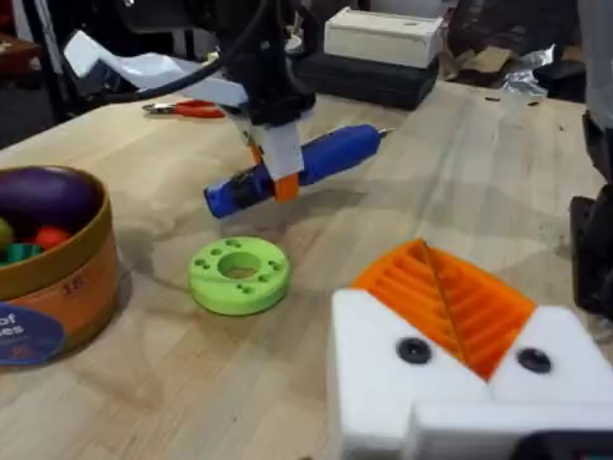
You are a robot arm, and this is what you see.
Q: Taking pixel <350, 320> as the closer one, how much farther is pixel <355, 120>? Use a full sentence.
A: Compared with pixel <350, 320>, pixel <355, 120> is farther from the lens by 62.2 cm.
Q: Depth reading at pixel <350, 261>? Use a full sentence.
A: The camera sees pixel <350, 261> at a depth of 45.1 cm.
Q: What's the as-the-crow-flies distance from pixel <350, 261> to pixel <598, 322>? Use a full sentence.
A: Between pixel <350, 261> and pixel <598, 322>, the distance is 22.0 cm.
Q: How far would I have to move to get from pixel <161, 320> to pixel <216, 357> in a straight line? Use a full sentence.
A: distance from pixel <161, 320> to pixel <216, 357> is roughly 6.3 cm
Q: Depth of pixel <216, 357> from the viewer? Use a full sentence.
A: Pixel <216, 357> has a depth from the camera of 35.1 cm.
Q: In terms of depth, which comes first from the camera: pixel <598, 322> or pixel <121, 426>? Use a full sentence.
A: Checking pixel <598, 322> against pixel <121, 426>, the one with less depth is pixel <121, 426>.
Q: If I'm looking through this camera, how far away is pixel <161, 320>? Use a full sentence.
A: The camera depth at pixel <161, 320> is 38.1 cm.
